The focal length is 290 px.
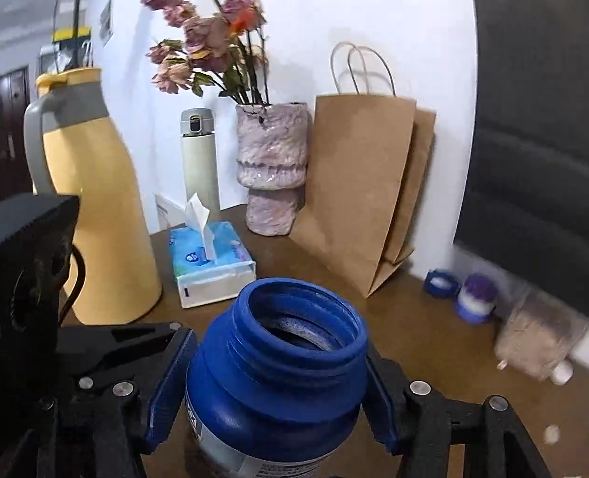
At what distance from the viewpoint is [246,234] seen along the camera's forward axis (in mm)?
533

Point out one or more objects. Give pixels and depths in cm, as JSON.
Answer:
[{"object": "yellow jug", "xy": [97, 219], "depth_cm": 24.6}, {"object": "jar", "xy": [271, 412], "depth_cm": 6.9}, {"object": "tissue box", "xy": [207, 266], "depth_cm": 33.8}, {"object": "white flask", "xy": [200, 158], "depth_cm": 47.1}]

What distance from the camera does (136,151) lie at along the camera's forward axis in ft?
4.109

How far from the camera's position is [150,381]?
2.90 inches

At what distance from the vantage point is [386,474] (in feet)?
0.554

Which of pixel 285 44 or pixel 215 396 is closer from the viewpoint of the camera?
pixel 215 396

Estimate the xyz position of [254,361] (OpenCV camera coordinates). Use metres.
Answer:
(-0.010, 0.033, 0.072)

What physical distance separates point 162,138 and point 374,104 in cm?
92.0

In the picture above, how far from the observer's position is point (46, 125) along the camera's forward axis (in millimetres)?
194

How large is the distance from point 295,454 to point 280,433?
0.037 ft

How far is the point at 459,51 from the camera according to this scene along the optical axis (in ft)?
0.887

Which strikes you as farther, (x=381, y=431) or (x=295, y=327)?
(x=295, y=327)

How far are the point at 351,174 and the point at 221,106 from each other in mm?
456

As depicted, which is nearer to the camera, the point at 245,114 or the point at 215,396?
the point at 215,396

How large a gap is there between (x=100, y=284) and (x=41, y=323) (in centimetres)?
24.7

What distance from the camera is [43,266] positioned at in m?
0.065

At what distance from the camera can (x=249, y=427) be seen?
0.233 ft

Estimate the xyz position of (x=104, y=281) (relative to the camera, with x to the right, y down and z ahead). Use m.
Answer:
(-0.214, 0.046, 0.273)
